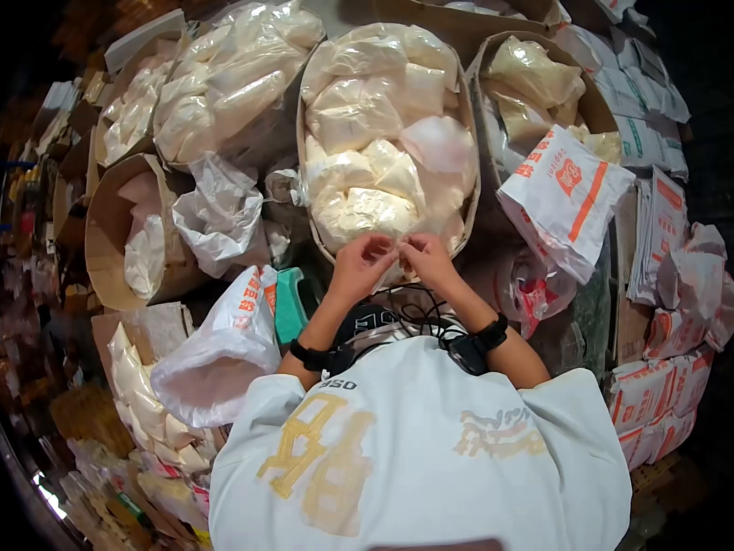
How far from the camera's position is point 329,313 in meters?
0.45

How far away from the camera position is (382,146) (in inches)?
30.31

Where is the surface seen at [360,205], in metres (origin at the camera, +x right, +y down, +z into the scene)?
(-0.019, -0.186, 0.736)

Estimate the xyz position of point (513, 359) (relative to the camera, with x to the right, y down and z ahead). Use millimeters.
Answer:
(231, 134, 394)

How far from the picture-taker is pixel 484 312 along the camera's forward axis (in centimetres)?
42.7

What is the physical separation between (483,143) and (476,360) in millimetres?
660

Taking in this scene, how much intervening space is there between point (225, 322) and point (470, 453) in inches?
26.72

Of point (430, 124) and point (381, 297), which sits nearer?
point (430, 124)

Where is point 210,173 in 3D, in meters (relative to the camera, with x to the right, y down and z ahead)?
(-0.529, -0.336, 0.796)

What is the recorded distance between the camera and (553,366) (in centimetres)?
118.7

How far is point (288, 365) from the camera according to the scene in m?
0.44

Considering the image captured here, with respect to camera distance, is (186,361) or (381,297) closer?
(186,361)

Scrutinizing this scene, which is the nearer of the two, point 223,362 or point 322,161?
point 322,161

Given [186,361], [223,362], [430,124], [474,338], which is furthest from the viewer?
[223,362]

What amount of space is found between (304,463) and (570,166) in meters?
1.02

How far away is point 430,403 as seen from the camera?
29.1cm

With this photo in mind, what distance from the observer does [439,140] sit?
67.5 cm

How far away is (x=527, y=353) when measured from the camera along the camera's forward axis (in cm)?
39.4

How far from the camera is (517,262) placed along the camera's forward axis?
2.852ft

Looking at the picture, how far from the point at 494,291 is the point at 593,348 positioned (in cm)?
112.6

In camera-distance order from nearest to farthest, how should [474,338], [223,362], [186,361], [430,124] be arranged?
[474,338], [186,361], [430,124], [223,362]

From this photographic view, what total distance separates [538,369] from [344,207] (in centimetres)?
59.8

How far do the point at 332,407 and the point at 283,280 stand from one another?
2.751ft
